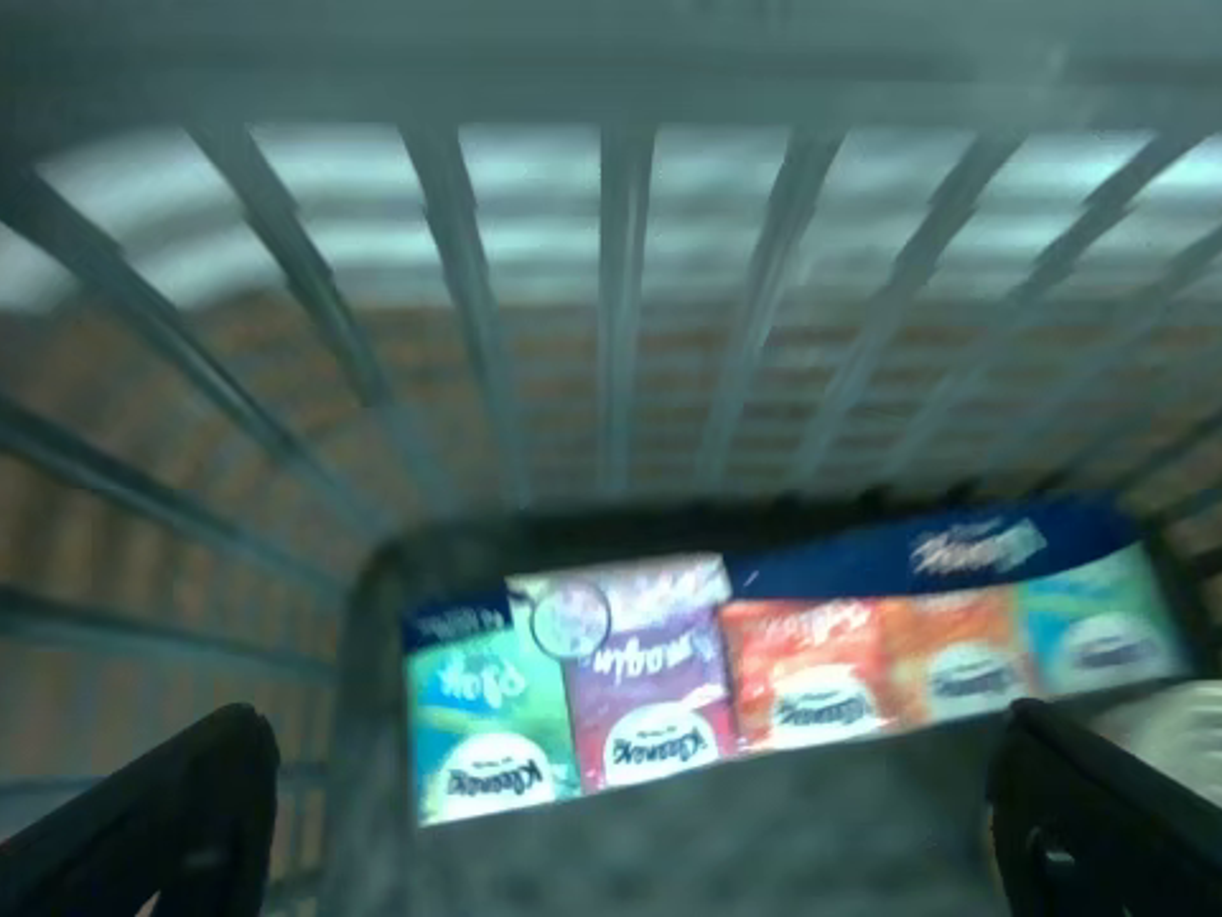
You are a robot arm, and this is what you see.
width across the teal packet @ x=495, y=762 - 0.051 meters
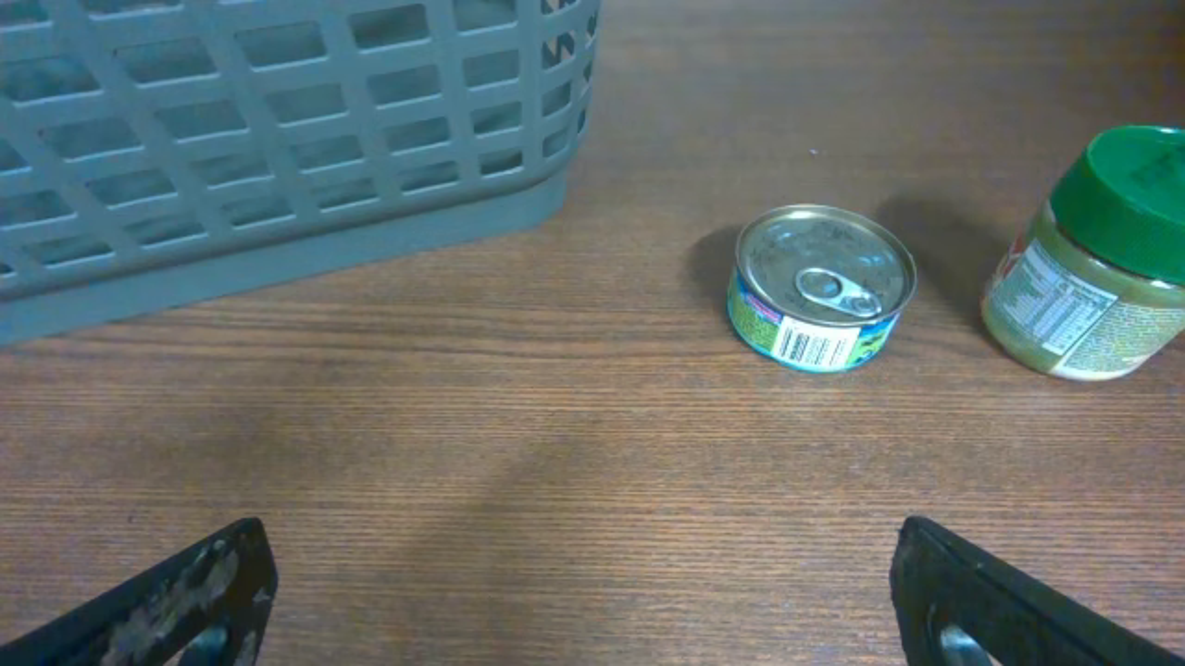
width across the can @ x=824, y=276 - 0.071 meters
